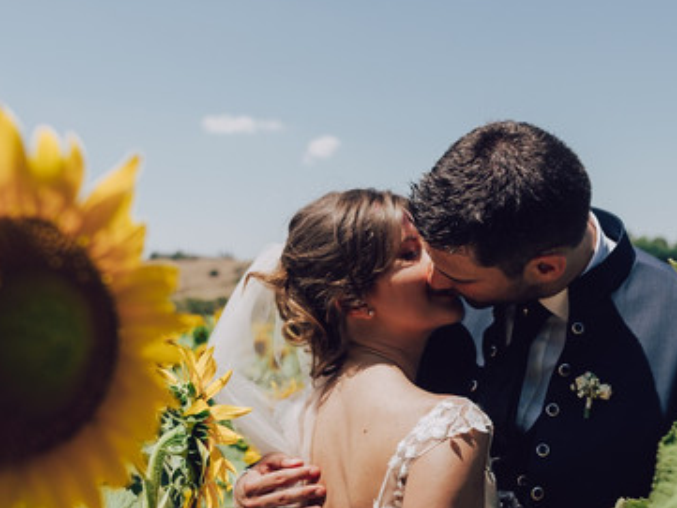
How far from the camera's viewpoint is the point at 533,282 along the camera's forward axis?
243 centimetres

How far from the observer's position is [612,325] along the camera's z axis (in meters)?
2.46

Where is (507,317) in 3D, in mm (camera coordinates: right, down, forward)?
(539, 204, 2799)

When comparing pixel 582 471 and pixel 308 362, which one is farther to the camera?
pixel 308 362

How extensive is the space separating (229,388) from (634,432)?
1.29m

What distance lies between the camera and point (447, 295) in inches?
106

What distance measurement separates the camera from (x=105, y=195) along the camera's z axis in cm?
105

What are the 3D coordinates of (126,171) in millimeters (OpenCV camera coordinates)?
(-248, -96, 1078)

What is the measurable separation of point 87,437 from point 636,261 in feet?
6.38

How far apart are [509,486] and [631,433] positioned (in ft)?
1.33

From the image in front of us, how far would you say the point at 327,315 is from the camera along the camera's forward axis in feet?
9.16

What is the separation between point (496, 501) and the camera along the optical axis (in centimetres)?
246

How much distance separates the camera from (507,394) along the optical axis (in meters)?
2.64

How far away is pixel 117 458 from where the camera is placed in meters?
1.07

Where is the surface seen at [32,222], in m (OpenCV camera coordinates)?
(-0.33, -0.03, 1.01)

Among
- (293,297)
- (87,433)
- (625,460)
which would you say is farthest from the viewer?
(293,297)

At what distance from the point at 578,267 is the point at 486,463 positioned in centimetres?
65

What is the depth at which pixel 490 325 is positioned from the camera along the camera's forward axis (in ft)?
9.76

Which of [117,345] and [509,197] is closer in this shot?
[117,345]

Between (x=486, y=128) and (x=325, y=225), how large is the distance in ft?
1.87

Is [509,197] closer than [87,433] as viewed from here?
No

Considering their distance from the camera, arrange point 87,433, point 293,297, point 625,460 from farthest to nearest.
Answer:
point 293,297 > point 625,460 > point 87,433

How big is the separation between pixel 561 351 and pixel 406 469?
0.58 meters
